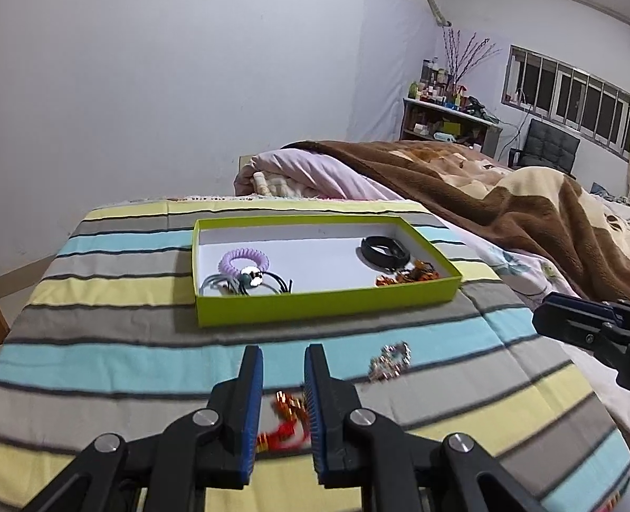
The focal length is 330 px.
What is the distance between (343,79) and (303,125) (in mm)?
418

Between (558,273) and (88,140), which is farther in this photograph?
(88,140)

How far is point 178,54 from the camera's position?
1018 millimetres

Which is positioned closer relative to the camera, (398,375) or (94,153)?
(398,375)

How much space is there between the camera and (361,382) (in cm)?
23.8

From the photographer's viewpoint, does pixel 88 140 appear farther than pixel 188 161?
No

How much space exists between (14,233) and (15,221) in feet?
0.167

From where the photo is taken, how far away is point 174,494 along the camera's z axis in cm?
4.6

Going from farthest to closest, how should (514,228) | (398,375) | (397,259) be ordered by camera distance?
(514,228) > (397,259) > (398,375)

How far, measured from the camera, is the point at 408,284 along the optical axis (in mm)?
304

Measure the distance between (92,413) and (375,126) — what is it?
2.314 m

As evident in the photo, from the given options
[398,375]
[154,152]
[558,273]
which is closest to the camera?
[398,375]

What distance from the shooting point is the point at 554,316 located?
0.465 feet

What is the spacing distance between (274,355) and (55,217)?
1.200m

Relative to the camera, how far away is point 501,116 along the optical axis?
215.4 centimetres

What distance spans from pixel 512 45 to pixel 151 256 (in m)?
2.926

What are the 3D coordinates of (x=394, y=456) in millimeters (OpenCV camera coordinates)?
(19, 45, 62)

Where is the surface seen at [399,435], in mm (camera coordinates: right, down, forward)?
(22, 44, 69)

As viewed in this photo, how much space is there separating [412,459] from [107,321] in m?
0.274

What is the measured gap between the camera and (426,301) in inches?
12.99

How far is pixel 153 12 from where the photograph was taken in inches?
33.53

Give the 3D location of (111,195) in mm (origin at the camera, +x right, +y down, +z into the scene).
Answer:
(-801, -253, 1095)

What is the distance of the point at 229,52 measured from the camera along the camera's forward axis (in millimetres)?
1170
